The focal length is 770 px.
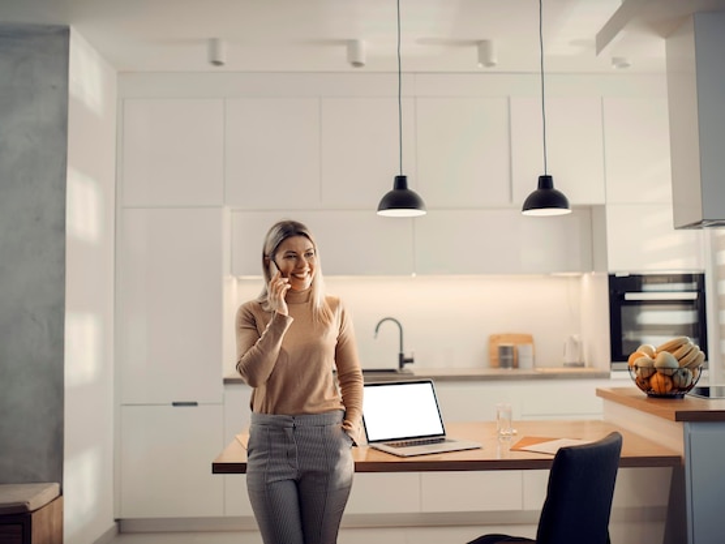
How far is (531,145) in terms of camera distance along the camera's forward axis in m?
4.84

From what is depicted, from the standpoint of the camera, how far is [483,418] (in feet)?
15.2

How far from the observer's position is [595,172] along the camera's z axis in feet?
15.8

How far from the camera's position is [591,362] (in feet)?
16.6

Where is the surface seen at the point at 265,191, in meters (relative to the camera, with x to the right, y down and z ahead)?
(-0.60, -0.50, 4.79)

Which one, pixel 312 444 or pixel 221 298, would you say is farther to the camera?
pixel 221 298

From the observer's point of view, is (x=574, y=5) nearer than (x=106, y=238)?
Yes

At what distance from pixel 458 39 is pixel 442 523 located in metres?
2.84

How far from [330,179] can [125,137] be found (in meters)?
1.27

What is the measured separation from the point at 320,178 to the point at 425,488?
199 centimetres

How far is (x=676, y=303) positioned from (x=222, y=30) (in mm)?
3107

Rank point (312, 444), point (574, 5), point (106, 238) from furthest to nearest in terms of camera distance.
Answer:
point (106, 238), point (574, 5), point (312, 444)

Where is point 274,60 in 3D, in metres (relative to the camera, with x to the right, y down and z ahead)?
(-0.52, -1.25, 4.59)

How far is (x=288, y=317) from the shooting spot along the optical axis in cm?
239

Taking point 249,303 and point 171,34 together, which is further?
point 171,34

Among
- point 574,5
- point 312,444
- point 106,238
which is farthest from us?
point 106,238

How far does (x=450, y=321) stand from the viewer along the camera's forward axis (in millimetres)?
5302

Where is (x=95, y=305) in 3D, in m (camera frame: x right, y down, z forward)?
(-1.49, 0.19, 4.34)

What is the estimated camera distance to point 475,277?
17.4ft

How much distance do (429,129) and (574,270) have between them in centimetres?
130

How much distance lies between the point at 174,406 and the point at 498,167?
8.09 ft

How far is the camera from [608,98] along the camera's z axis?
486cm

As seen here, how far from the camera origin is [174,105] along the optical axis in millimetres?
4792
